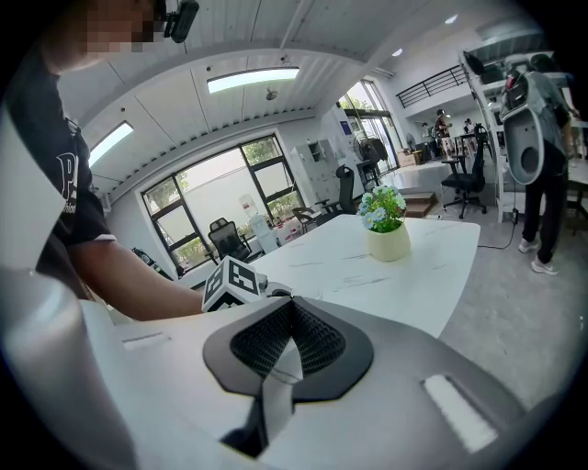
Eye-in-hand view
[request] Tell me the distance between the spot at (199,200) and the spot at (188,232). Answer in m. Number only.
[reply] 0.79
[request] How far is the spot at (177,260) from me, looking through this camera, in m? Number only.
[reply] 2.69
[request] Estimate the real-world distance between the spot at (293,224) and the spot at (353,235). Answer in m. Number only.
[reply] 2.40
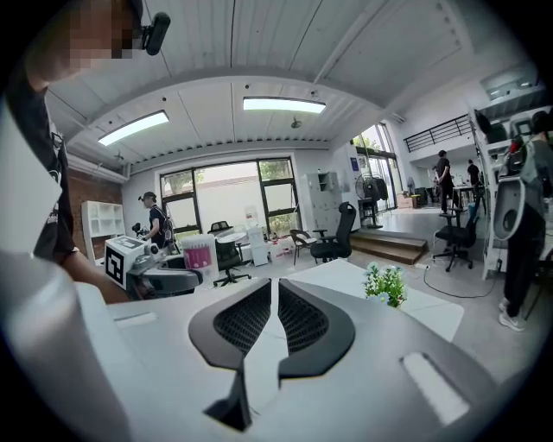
[request] Tell me the distance between the spot at (312,193) and the spot at (333,272). Answer in m. Number only.
[reply] 2.43
[request] How far is the spot at (255,208) from me, looking through this camera, in m? Number only.
[reply] 2.86
[request] Estimate the real-world distance between the spot at (233,104) and the spot at (262,169). Answer in m. Number only.
[reply] 1.85
